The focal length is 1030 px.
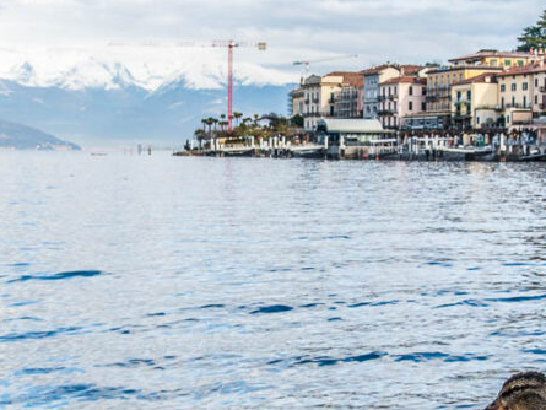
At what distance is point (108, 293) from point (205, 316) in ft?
13.0

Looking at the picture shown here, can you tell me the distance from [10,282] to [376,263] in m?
9.06

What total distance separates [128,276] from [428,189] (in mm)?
46495

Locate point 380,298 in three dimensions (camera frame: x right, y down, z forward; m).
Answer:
(2.09, 1.82, 19.83)

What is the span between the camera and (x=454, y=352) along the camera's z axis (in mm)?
14471

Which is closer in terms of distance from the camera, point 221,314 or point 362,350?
point 362,350

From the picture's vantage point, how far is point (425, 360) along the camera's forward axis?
551 inches

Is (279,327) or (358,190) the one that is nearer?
(279,327)

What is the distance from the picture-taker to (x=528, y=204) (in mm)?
50985

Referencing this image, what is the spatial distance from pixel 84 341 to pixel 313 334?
3.61 metres

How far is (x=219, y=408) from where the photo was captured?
11.6 m

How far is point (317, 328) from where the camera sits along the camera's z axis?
16791 millimetres

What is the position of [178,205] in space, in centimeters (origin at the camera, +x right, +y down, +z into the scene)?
(-502, 4, 5455)

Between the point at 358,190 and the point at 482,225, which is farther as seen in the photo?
the point at 358,190

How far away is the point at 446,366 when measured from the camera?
13585 mm

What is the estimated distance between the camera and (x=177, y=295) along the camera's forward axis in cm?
2103

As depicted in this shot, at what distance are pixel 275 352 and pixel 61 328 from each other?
14.5ft

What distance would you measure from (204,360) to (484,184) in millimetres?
62503

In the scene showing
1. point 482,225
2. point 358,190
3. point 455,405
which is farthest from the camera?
point 358,190

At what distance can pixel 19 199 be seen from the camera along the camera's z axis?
6117cm

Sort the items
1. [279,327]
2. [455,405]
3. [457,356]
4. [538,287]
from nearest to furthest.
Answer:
1. [455,405]
2. [457,356]
3. [279,327]
4. [538,287]

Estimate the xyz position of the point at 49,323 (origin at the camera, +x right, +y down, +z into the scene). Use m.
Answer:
(-3.88, 2.06, 17.78)

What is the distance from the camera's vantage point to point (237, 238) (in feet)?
111
